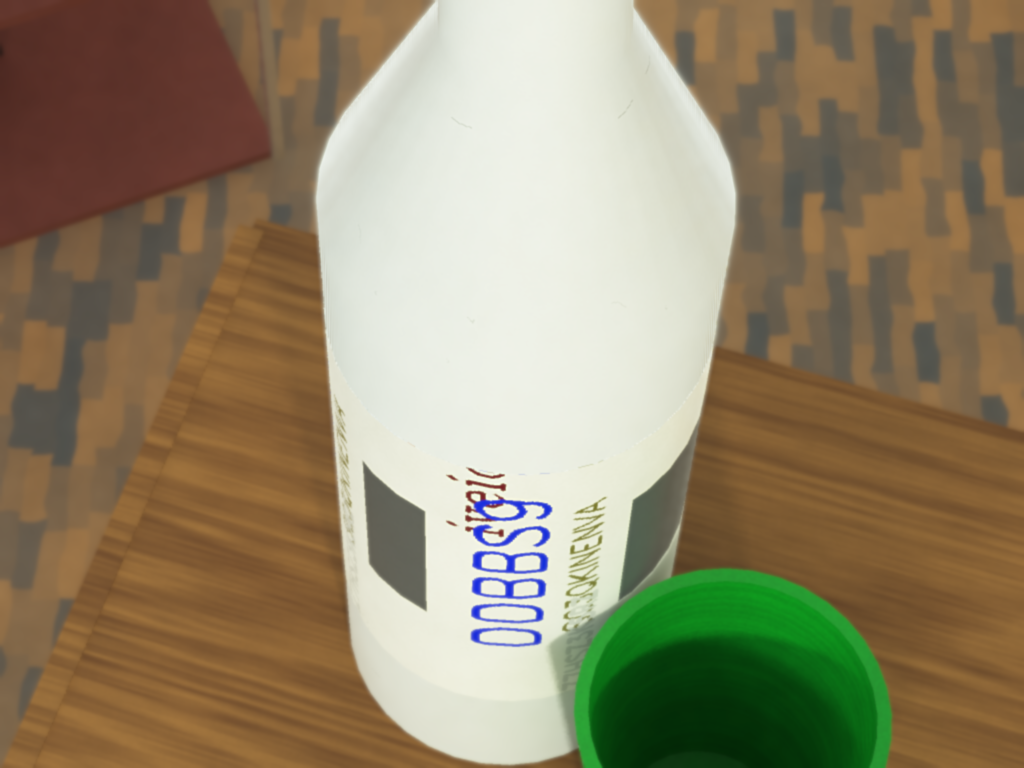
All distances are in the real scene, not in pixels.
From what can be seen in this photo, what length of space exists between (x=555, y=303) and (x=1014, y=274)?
1.623 meters

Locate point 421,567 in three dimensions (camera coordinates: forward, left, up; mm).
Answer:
(514, 18, -37)

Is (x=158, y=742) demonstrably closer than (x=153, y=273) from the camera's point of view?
Yes

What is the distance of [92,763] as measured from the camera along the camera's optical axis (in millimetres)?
595

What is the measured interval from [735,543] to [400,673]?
102mm

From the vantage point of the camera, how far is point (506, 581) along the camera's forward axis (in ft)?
1.666

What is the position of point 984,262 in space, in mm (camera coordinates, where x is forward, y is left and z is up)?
(2004, -376, 97)

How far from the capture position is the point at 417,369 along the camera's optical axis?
443mm

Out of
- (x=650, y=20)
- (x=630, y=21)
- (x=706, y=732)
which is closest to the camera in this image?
(x=630, y=21)

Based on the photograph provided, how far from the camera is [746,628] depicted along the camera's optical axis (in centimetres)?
55.0

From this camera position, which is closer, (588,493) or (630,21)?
(630,21)

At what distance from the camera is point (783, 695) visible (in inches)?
22.20

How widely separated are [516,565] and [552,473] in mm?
39

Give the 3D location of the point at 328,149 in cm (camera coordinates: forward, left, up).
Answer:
(45.5, 3.3, 4.2)

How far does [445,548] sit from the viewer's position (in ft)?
1.643

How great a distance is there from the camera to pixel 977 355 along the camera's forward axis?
6.437 ft

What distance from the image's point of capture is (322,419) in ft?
2.107

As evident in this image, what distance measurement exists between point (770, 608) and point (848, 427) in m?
0.113

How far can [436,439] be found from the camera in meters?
0.462

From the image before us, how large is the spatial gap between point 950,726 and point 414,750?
5.07 inches

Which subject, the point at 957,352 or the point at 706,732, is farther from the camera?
the point at 957,352

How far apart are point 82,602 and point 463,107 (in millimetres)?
250

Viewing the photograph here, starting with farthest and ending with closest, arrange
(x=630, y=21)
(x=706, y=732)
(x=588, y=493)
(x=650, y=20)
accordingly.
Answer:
(x=650, y=20) → (x=706, y=732) → (x=588, y=493) → (x=630, y=21)
